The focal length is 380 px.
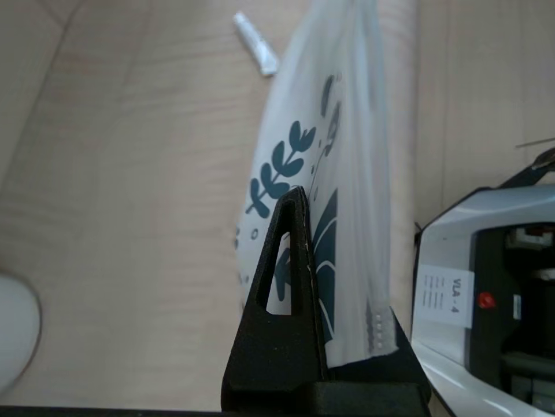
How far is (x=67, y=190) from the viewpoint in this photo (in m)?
0.326

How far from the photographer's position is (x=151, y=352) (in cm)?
25.6

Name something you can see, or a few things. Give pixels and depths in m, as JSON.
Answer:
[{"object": "tube", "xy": [255, 44], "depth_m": 0.320}]

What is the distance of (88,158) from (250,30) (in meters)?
0.182

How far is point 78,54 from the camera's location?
386mm

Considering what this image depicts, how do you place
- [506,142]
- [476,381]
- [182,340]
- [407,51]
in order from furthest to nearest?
[506,142]
[476,381]
[407,51]
[182,340]

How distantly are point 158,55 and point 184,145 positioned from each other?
10.8 cm

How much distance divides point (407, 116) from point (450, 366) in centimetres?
57.6

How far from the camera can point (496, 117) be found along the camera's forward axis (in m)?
1.070

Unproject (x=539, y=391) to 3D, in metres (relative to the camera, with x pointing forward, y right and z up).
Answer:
(0.674, 0.475, -0.333)

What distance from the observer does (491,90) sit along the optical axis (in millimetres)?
1101

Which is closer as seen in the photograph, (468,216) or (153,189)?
(153,189)

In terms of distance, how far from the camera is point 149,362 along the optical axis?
25.4cm

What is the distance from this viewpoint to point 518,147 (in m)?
1.030

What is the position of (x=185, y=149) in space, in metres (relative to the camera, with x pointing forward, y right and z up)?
(0.311, -0.077, 0.049)

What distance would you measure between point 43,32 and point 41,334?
1.001ft

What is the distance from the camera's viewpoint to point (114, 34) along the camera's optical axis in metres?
0.382

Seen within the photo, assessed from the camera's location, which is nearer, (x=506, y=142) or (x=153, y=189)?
(x=153, y=189)
